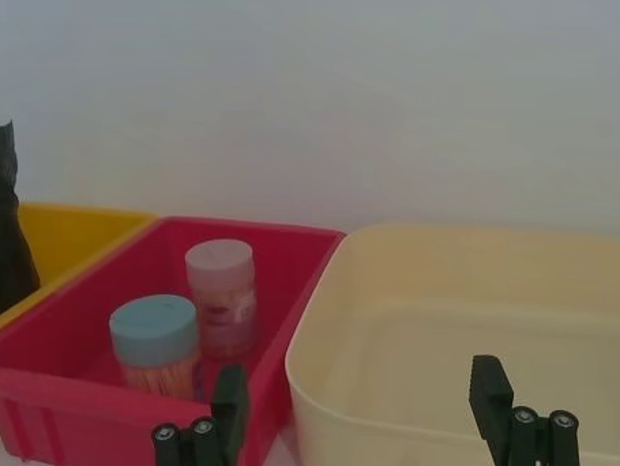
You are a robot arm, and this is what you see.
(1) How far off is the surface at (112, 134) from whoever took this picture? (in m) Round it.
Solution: Seen from the camera, the surface at (112, 134) lies at a depth of 0.54 metres.
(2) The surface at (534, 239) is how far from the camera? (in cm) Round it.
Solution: In camera coordinates, the surface at (534, 239) has a depth of 42 centimetres.
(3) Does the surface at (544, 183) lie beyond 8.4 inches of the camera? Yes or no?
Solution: yes
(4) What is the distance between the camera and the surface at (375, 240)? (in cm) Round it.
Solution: The surface at (375, 240) lies at roughly 45 centimetres from the camera.
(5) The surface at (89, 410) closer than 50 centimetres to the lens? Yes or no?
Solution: yes
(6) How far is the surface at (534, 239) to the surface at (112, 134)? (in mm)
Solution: The actual distance between the surface at (534, 239) and the surface at (112, 134) is close to 404 millimetres.
